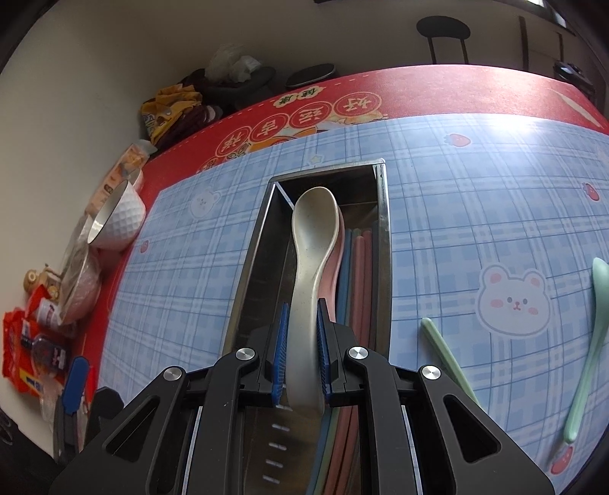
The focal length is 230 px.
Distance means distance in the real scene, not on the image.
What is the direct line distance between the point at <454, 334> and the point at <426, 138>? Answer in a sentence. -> Taking depth into account, the point at <454, 334> and the point at <426, 138> are 19.5 centimeters apart.
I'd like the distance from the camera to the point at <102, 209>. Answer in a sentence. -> Measured from the camera, the point at <102, 209> is 37.5 centimeters away.
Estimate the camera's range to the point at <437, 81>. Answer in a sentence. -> The point at <437, 81> has a depth from the camera of 24.8 centimeters.
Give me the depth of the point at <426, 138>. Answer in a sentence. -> From the viewpoint of this photo, the point at <426, 138> is 20.1 centimeters away.
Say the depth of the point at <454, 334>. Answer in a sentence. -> In this image, the depth of the point at <454, 334> is roughly 11.8 centimeters.
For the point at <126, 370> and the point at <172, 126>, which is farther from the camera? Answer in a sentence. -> For the point at <126, 370> versus the point at <172, 126>, the deeper object is the point at <172, 126>.
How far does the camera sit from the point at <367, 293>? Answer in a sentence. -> From where the picture was taken, the point at <367, 293> is about 14.9 centimeters away.
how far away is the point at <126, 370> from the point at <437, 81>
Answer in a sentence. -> The estimated distance from the point at <126, 370> to the point at <437, 81> is 61.4 centimeters.
